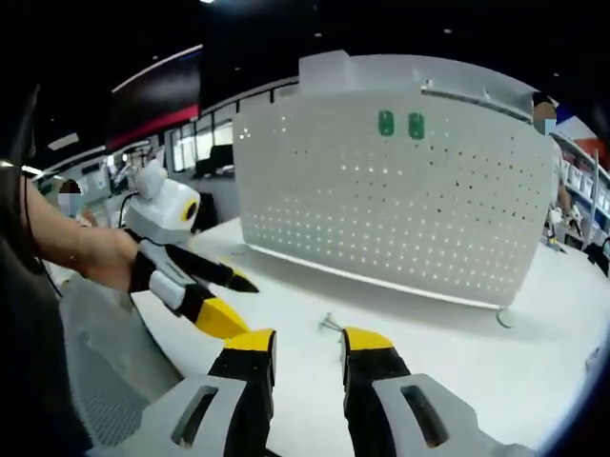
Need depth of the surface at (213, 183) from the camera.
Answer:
It's about 242.5 cm away.
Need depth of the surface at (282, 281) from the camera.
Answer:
It's about 42.4 cm away.
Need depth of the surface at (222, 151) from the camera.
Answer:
It's about 265.3 cm away.
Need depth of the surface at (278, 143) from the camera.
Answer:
It's about 39.4 cm away.
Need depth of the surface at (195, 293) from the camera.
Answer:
It's about 12.9 cm away.
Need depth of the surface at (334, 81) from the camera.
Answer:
It's about 217.2 cm away.
